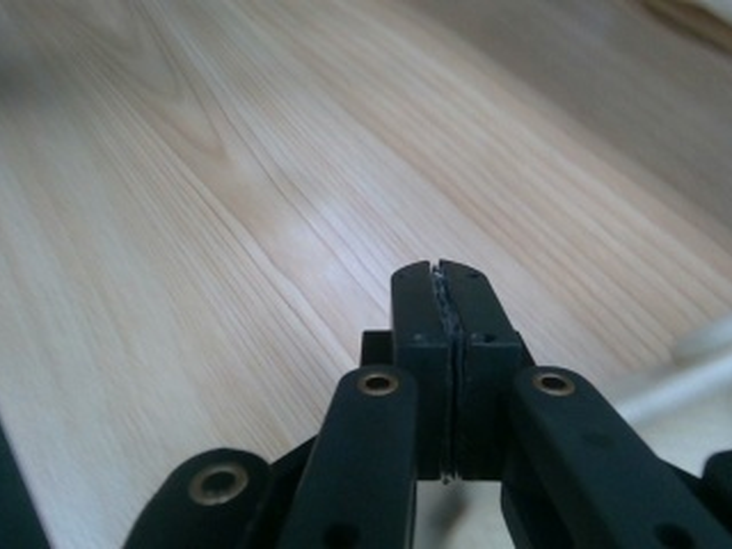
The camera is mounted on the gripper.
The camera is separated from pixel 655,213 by 7.2 in.
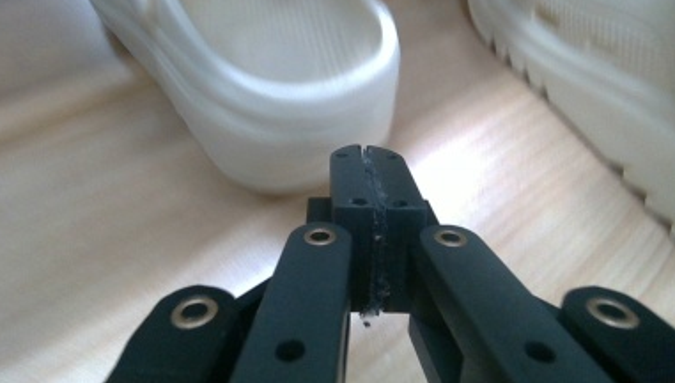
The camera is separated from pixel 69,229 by 6.3 in.
